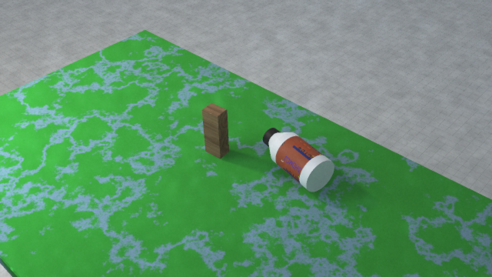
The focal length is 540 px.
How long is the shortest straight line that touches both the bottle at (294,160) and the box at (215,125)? 5.4 cm
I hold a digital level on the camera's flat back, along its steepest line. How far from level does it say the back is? 51 deg
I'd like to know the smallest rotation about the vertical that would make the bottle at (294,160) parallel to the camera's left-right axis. 54 deg
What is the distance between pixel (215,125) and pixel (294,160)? 13.2 cm
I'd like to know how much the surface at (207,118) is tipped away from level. 90 deg
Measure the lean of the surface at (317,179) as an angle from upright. 0 deg
